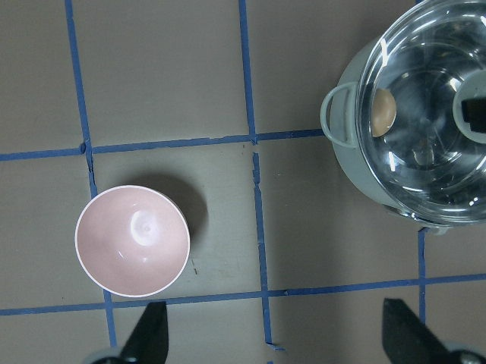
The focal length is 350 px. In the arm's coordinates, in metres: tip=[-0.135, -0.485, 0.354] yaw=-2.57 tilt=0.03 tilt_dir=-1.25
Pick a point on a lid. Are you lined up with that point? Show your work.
Lid: pixel (426, 155)
Spot straight below the gripper: (253, 202)
Error right in the picture ≈ 0.233 m
Error up in the picture ≈ 0.064 m
Picture right, in the arm's axes = (cos(yaw), sin(yaw)) = (cos(-2.57), sin(-2.57)) = (-0.841, -0.541)
Picture up, in the arm's axes = (-sin(yaw), cos(yaw)) = (0.541, -0.841)
Move = error right * picture right + error up * picture up = 0.233 * (-0.841, -0.541) + 0.064 * (0.541, -0.841) = (-0.161, -0.180) m
Goal = tip + move = (-0.135, -0.485) + (-0.161, -0.180) = (-0.296, -0.665) m
Distance to move = sqrt((-0.161)^2 + (-0.180)^2) = 0.241 m
Lined up (within 0.02 m)? 0.241 >= 0.02, so no
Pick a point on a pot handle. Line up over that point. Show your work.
Pot handle: pixel (350, 143)
Spot straight below the gripper: (253, 202)
Error right in the picture ≈ 0.105 m
Error up in the picture ≈ 0.081 m
Picture right, in the arm's axes = (cos(yaw), sin(yaw)) = (cos(-2.57), sin(-2.57)) = (-0.841, -0.541)
Picture up, in the arm's axes = (-sin(yaw), cos(yaw)) = (0.541, -0.841)
Move = error right * picture right + error up * picture up = 0.105 * (-0.841, -0.541) + 0.081 * (0.541, -0.841) = (-0.044, -0.125) m
Goal = tip + move = (-0.135, -0.485) + (-0.044, -0.125) = (-0.179, -0.610) m
Distance to move = sqrt((-0.044)^2 + (-0.125)^2) = 0.133 m
Lined up before the move (within 0.02 m)? 0.133 >= 0.02, so no
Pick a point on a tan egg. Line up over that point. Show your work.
Tan egg: pixel (383, 110)
Spot straight below the gripper: (253, 202)
Error right in the picture ≈ 0.159 m
Error up in the picture ≈ 0.121 m
Picture right, in the arm's axes = (cos(yaw), sin(yaw)) = (cos(-2.57), sin(-2.57)) = (-0.841, -0.541)
Picture up, in the arm's axes = (-sin(yaw), cos(yaw)) = (0.541, -0.841)
Move = error right * picture right + error up * picture up = 0.159 * (-0.841, -0.541) + 0.121 * (0.541, -0.841) = (-0.068, -0.188) m
Goal = tip + move = (-0.135, -0.485) + (-0.068, -0.188) = (-0.203, -0.673) m
Distance to move = sqrt((-0.068)^2 + (-0.188)^2) = 0.200 m
Lined up before the move (within 0.02 m)? 0.200 >= 0.02, so no
